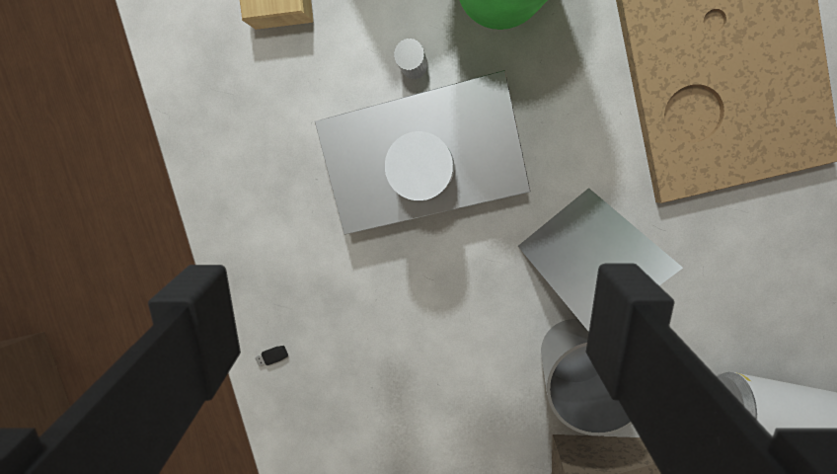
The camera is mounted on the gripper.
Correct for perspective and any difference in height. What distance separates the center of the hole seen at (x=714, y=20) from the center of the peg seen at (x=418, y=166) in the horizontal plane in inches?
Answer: 8.1
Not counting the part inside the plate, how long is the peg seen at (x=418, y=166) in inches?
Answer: 1.6
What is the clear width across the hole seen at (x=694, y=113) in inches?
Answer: 1.5
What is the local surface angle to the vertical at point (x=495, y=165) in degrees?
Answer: 90
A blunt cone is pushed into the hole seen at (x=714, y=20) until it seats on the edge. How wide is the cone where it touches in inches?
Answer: 0.5
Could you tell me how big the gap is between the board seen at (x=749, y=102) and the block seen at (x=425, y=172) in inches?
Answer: 3.3
